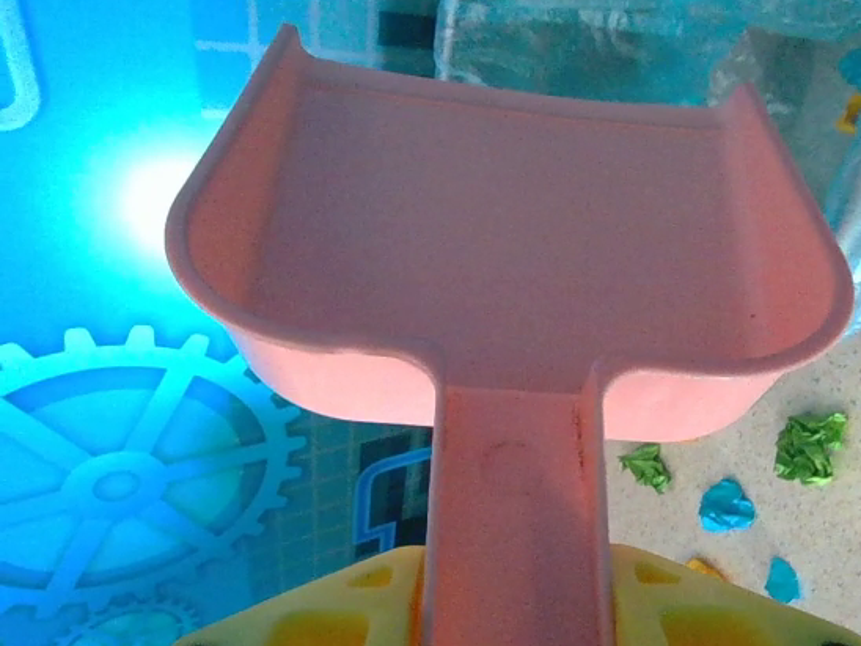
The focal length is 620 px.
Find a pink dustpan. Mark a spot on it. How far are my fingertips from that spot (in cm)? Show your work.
Where the fingertips would meet: at (514, 582), depth ≈ 9.3 cm
Pink dustpan: at (500, 267), depth ≈ 15.7 cm
Ahead = object depth − fingertip depth = 15.7 − 9.3 = 6.4 cm
Right of the fingertips ≈ -0.3 cm
Down from the fingertips ≈ -5.6 cm
Total distance = √(ahead² + right² + down²) = √(6.4² + (-0.3)² + (-5.6)²) = 8.5 cm
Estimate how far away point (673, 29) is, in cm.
37.6
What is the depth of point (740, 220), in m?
0.172
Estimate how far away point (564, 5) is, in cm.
34.3
